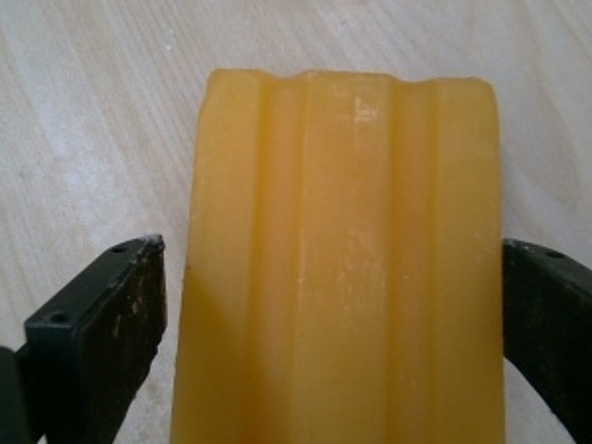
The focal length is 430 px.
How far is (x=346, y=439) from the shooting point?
0.089 m

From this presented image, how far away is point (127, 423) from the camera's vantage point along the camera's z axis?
12.0 cm

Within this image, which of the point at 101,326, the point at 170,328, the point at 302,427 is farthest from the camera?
the point at 170,328

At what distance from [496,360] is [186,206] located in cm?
9.1

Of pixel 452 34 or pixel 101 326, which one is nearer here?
pixel 101 326

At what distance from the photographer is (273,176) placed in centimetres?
9.8

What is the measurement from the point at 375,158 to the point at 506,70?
0.225ft

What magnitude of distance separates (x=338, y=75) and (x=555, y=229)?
3.20 inches

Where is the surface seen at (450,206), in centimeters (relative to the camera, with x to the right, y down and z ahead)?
(3.5, -0.4, 9.8)

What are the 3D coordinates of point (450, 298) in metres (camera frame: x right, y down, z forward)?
(0.034, 0.017, 0.095)

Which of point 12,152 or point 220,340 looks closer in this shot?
point 220,340

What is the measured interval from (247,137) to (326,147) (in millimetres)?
18

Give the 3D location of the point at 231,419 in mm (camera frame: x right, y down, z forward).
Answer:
(-14, 43, 91)

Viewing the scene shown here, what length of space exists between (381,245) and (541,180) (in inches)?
2.67

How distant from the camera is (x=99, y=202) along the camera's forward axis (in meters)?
0.129

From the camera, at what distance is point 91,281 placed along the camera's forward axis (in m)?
0.074

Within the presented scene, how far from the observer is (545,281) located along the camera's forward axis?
7.8 centimetres

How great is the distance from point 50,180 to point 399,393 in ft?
0.381

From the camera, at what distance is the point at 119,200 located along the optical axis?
0.129 m

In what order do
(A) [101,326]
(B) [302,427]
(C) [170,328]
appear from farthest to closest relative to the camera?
1. (C) [170,328]
2. (B) [302,427]
3. (A) [101,326]

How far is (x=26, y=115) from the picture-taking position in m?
0.132

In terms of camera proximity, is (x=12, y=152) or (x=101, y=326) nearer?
(x=101, y=326)

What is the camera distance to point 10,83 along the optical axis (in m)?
0.134
